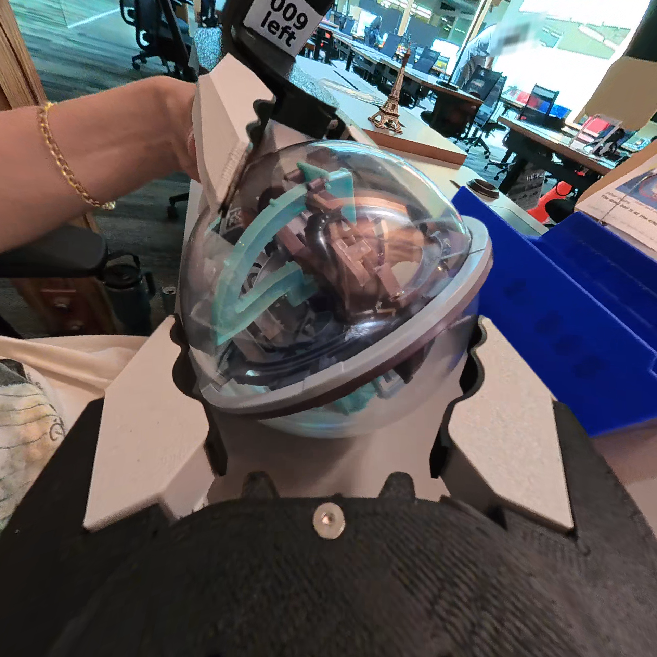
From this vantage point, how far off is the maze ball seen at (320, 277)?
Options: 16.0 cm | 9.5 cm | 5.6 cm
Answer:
9.5 cm
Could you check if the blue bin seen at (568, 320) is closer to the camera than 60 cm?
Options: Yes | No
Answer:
Yes
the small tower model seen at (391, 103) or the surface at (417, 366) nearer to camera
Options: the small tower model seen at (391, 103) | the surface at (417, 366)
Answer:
the surface at (417, 366)
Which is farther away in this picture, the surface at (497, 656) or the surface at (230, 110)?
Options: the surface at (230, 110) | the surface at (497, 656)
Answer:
the surface at (230, 110)
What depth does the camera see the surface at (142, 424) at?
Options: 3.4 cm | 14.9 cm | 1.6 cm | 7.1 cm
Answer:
7.1 cm
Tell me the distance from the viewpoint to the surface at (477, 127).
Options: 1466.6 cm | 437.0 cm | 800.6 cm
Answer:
437.0 cm
